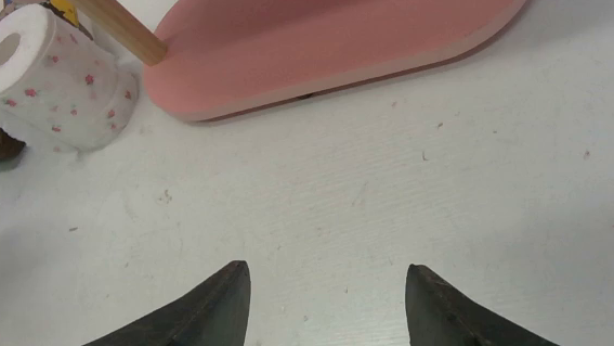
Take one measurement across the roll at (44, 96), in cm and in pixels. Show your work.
Physical size ≈ 12.5 cm
Opposite edges: (15, 137), (87, 39)
Apparent size = √((87 − 15)² + (137 − 39)²) = 122 px
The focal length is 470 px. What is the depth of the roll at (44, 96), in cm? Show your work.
Distance from the camera = focal length × physical size ÷ apparent size = 470 × 12.5 ÷ 122 = 48.2 cm
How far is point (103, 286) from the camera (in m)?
0.451
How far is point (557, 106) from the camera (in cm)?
33.3
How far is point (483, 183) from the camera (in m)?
0.335
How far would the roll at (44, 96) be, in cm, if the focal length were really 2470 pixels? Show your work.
Distance from the camera = focal length × physical size ÷ apparent size = 2470 × 12.5 ÷ 122 = 253.1 cm
